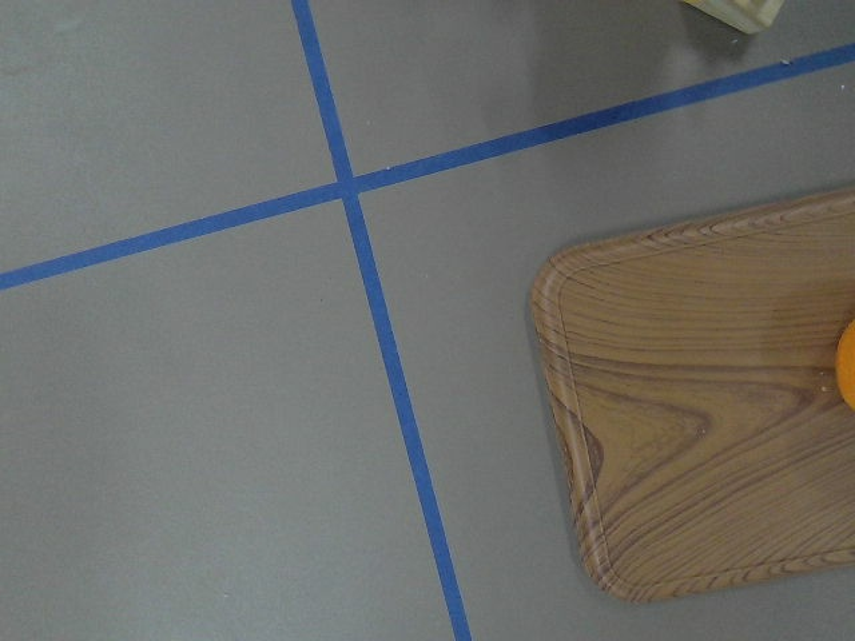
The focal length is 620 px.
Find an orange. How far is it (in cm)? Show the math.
Pixel: (844, 363)
Edges: (844, 330), (844, 399)
Span in pixels = 399 - 330 = 69 px
Physical span ≈ 3.7 cm
Depth = focal length × physical span / span in pixels = 620 × 3.7 / 69 = 33.2 cm
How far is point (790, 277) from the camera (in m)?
0.348
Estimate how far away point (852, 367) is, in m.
0.322
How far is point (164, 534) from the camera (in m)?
0.393
